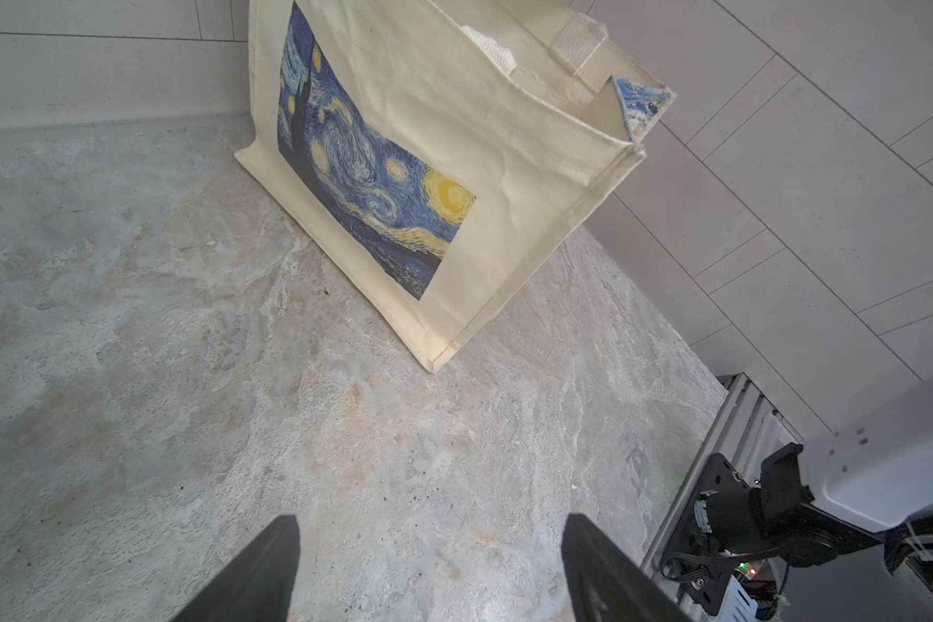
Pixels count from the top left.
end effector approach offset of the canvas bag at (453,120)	19.1 centimetres
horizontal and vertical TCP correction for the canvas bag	1.3 centimetres right, 9.6 centimetres up
